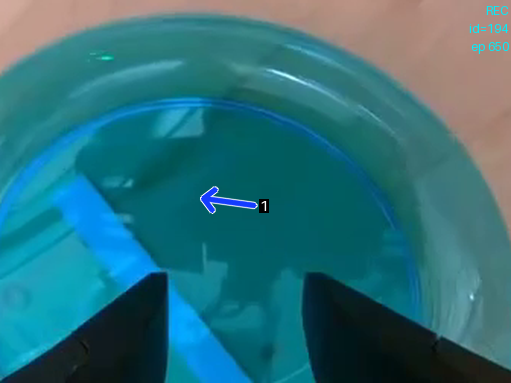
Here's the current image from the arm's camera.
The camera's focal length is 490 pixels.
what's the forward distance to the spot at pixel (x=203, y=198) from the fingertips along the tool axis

Approximately 2.4 cm.

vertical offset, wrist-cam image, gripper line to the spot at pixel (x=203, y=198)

Estimate: 1.7 cm up.

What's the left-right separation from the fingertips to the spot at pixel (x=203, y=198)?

For the spot at pixel (x=203, y=198): 0.7 cm left.

